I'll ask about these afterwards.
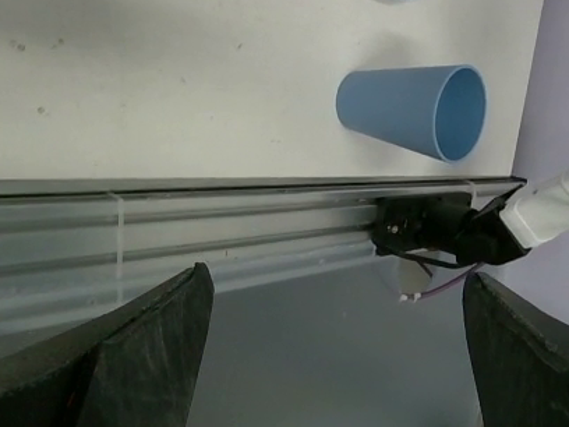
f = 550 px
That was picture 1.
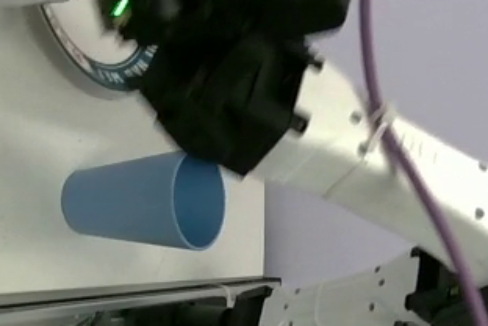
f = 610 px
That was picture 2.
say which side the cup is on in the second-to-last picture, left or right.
right
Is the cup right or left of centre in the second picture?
left
